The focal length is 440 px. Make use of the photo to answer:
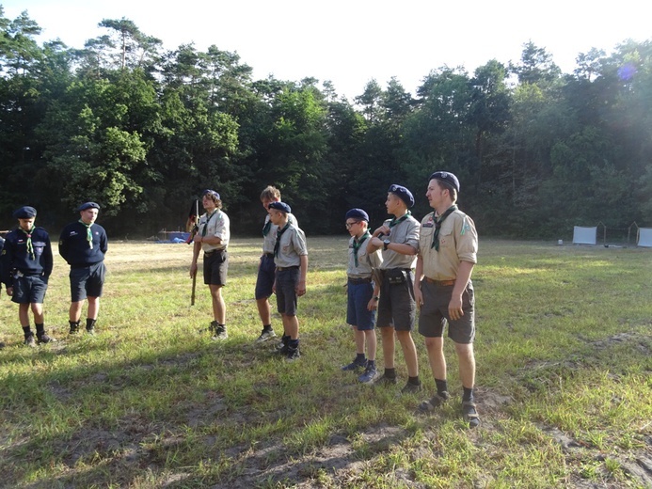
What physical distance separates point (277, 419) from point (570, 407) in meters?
2.54

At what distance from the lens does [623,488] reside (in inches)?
108

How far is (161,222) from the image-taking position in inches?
1448

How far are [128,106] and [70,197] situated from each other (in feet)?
27.3

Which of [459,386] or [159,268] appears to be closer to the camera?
[459,386]

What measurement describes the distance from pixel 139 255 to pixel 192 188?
1906 cm

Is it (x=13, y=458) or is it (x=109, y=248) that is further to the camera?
(x=109, y=248)

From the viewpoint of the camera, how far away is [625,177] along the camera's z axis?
29.3 metres

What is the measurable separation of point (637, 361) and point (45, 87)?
4311 centimetres

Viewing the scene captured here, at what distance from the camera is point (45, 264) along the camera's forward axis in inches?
235

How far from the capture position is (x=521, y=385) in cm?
436

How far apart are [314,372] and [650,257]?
19312mm

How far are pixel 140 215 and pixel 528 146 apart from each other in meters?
32.4

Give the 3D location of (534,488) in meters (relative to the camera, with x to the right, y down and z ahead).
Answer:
(1.31, 1.53, 2.72)

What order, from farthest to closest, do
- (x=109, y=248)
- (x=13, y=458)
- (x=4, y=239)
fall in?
(x=109, y=248) → (x=4, y=239) → (x=13, y=458)

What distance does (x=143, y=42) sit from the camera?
133 feet

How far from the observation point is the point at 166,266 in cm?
1429

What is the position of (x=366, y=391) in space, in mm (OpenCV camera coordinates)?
(384, 1398, 4133)

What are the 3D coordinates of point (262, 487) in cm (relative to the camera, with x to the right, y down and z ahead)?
(-40, 153, 274)

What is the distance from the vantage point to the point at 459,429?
3436mm

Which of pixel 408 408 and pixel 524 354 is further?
pixel 524 354

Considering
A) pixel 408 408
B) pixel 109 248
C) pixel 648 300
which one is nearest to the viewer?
pixel 408 408

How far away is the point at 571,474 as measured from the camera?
9.52 ft
